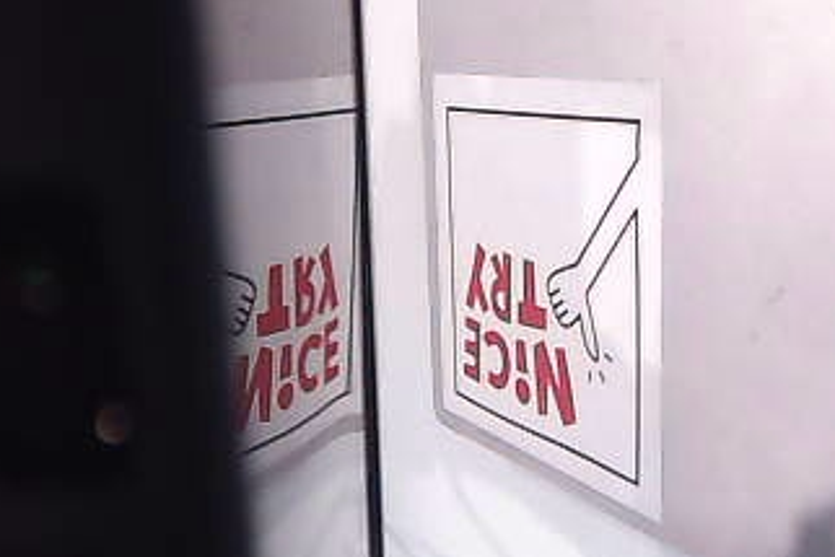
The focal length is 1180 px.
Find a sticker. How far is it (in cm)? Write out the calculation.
Pixel: (551, 164)
Edge pixels: (547, 81), (547, 462)
Size in pixels = 462 - 81 = 381 px
Real size ~ 8.9 cm
Distance from the camera = focal length * real size / size in pixels = 1180 * 8.9 / 381 = 27.6 cm
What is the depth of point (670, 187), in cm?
22.9
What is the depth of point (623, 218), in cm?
24.2
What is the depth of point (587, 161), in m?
0.251
